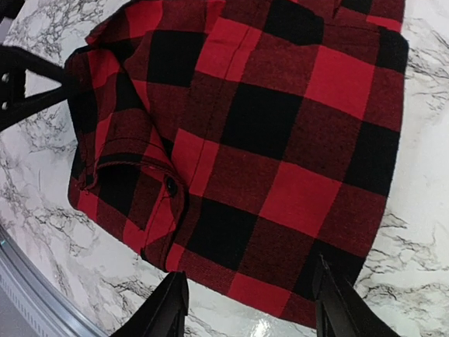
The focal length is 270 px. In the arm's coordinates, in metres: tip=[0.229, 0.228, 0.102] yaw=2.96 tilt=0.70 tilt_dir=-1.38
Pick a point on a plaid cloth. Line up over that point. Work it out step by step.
Plaid cloth: pixel (236, 109)
Spot straight below the gripper: (277, 248)
Gap right in the image ≈ -0.018 m
Gap up in the image ≈ 0.086 m
Image right, in the arm's axes = (cos(yaw), sin(yaw)) = (cos(2.96), sin(2.96)) = (-0.984, 0.181)
Image up, in the arm's axes = (-sin(yaw), cos(yaw)) = (-0.181, -0.984)
Move = gap right * image right + gap up * image up = -0.018 * (-0.984, 0.181) + 0.086 * (-0.181, -0.984) = (0.002, -0.088) m
Target = tip + move = (0.229, 0.228) + (0.002, -0.088) = (0.231, 0.140) m
Length of the move = sqrt(0.002^2 + (-0.088)^2) = 0.088 m
Lined up already (within 0.02 m)? 0.088 >= 0.02, so no
